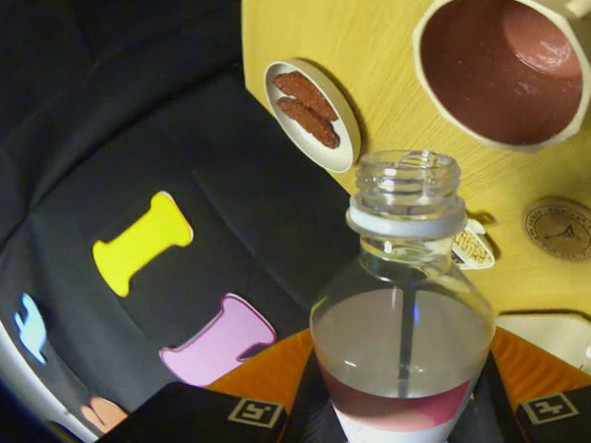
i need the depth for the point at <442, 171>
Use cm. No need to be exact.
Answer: 8 cm.
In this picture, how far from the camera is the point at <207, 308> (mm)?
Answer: Depth: 697 mm.
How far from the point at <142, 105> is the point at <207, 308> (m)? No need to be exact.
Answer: 0.66 m or so.
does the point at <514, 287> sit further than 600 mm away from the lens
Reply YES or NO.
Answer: NO
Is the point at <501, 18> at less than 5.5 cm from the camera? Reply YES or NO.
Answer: NO
